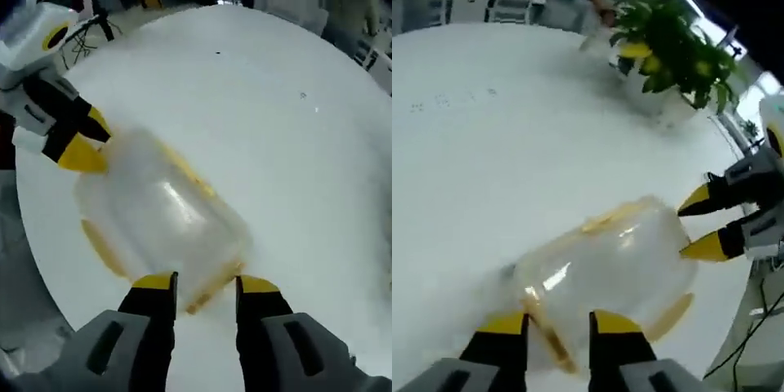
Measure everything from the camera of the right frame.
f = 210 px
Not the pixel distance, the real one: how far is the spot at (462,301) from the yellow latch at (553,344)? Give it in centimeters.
10.1

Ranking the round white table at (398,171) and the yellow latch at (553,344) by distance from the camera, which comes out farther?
round white table

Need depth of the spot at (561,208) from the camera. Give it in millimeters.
240

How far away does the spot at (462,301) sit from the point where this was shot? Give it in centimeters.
14.1

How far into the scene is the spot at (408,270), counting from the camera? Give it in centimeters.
12.8

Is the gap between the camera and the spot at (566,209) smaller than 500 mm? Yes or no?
yes

